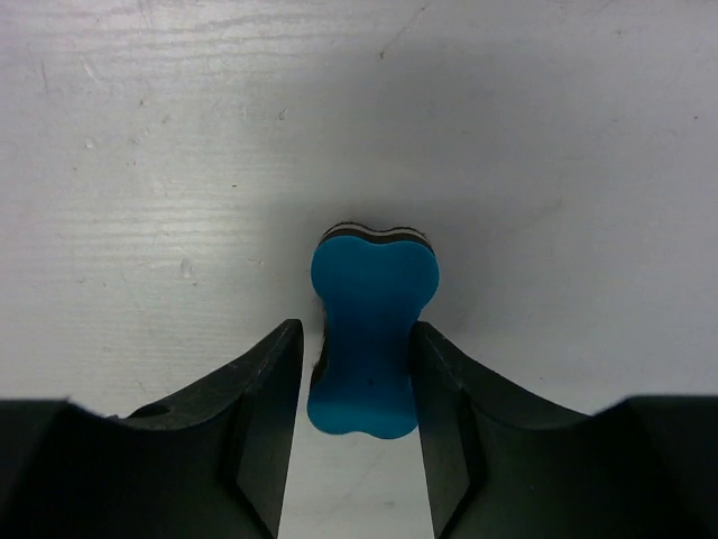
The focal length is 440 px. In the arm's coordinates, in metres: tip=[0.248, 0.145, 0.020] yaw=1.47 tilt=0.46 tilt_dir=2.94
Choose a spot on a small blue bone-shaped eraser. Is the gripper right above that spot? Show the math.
Small blue bone-shaped eraser: pixel (375, 280)
Where the gripper would land: (348, 323)
Gap right in the image ≈ 0.007 m
Gap up in the image ≈ 0.022 m
Image right, in the arm's axes = (cos(yaw), sin(yaw)) = (cos(1.47), sin(1.47)) = (0.101, 0.995)
Image up, in the arm's axes = (-sin(yaw), cos(yaw)) = (-0.995, 0.101)
Move = gap right · image right + gap up · image up = 0.007 · (0.101, 0.995) + 0.022 · (-0.995, 0.101) = (-0.021, 0.009) m
Goal = tip + move = (0.248, 0.145) + (-0.021, 0.009) = (0.227, 0.154) m
Length of the move = √((-0.021)² + 0.009²) = 0.023 m
Lined up (within 0.02 m)? 0.023 ≥ 0.02, so no
